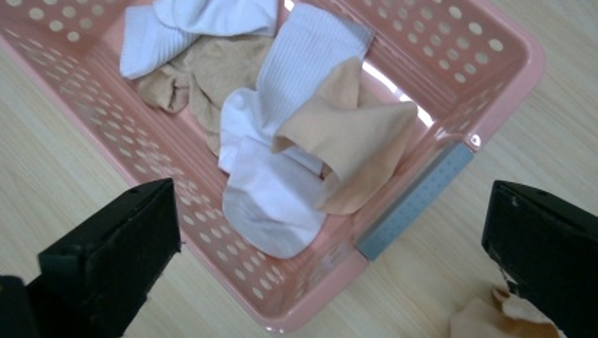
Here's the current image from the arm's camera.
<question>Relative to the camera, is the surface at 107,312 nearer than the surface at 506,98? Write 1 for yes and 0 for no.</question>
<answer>1</answer>
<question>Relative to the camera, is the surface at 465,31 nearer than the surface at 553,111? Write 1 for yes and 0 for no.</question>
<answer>1</answer>
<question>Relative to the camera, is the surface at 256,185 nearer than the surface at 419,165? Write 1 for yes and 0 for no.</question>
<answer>0</answer>
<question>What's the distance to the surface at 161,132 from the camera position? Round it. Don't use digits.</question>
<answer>twenty-seven centimetres</answer>
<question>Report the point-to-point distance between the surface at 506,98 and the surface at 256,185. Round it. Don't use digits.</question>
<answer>seventeen centimetres</answer>
